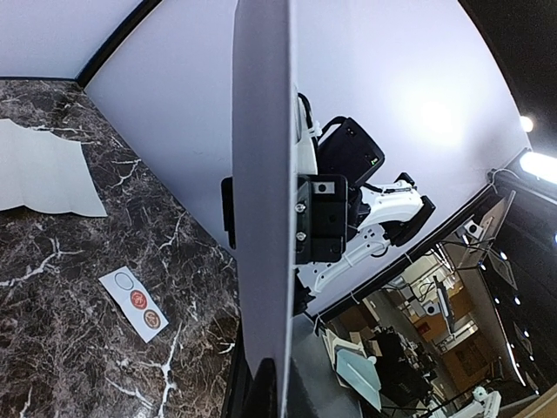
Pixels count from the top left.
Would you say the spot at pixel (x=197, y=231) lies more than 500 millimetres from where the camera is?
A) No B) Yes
B)
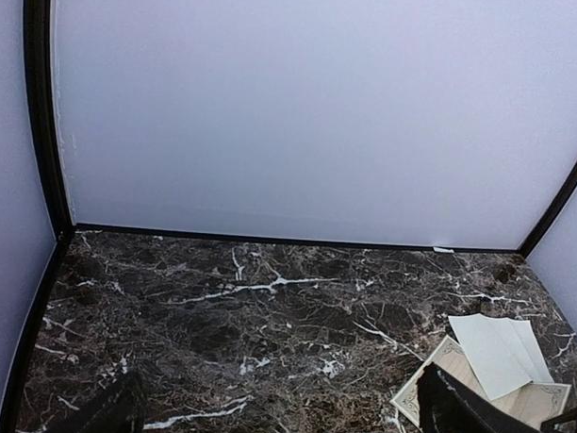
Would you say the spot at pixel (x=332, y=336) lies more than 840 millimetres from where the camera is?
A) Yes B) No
B)
